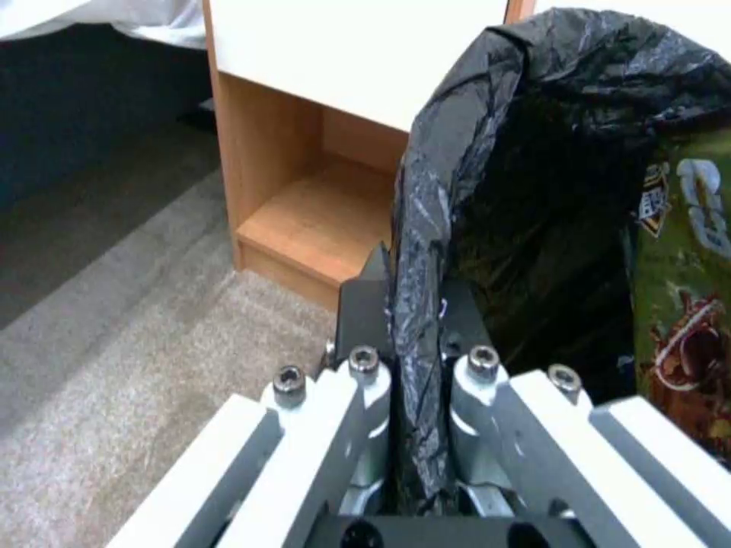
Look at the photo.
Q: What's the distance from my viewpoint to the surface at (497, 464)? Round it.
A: Approximately 9cm.
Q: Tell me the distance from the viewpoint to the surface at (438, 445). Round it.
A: Approximately 9cm.
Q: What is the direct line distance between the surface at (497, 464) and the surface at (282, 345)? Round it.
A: Approximately 52cm.
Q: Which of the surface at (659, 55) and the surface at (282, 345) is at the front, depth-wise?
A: The surface at (659, 55).
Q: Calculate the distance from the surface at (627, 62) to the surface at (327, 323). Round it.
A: Approximately 52cm.
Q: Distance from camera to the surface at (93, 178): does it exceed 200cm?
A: No.
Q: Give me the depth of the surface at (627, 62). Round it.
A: Approximately 14cm.
